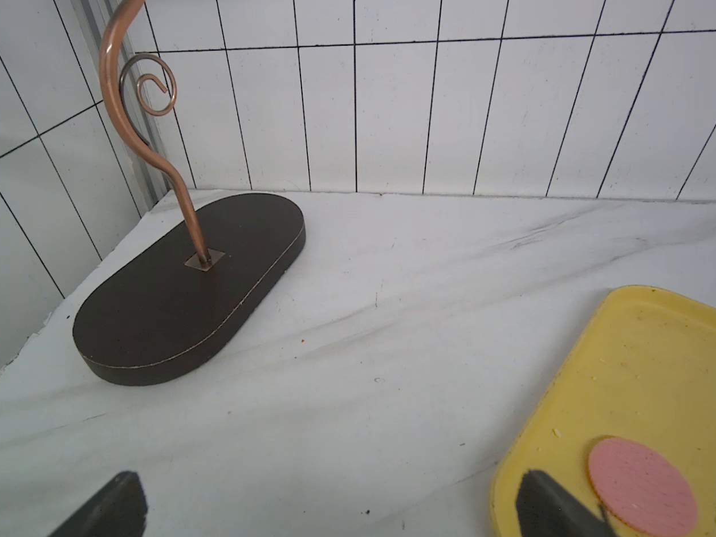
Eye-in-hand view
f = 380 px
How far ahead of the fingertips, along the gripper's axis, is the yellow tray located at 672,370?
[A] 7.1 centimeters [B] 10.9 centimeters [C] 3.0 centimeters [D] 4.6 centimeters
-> B
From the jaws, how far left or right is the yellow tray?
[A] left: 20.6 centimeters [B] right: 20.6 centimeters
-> B
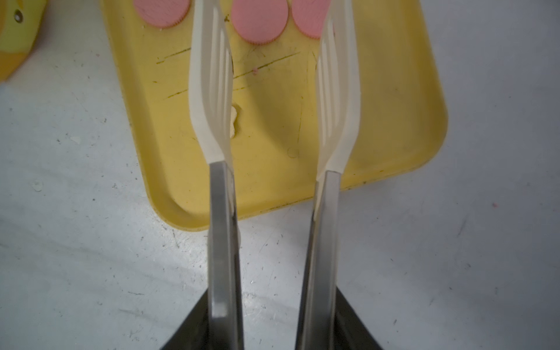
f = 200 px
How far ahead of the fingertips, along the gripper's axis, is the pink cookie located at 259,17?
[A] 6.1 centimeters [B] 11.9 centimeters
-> B
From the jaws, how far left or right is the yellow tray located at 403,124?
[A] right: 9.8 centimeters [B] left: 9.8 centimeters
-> A
